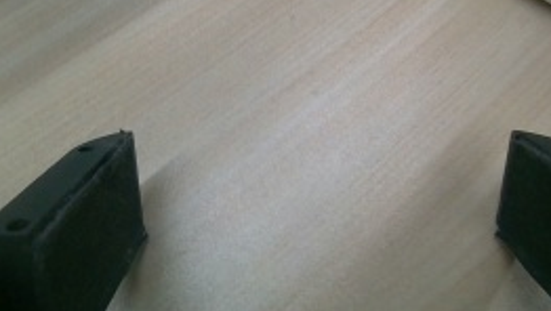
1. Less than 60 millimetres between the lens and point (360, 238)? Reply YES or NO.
NO
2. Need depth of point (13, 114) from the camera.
It's 112 millimetres away.
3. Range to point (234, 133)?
Roughly 111 millimetres from the viewpoint.
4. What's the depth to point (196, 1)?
Looks like 127 millimetres.
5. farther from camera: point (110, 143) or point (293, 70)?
Point (293, 70) lies farther out.
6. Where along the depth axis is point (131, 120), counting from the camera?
The depth is 112 millimetres.
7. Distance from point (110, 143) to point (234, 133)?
roughly 36 millimetres
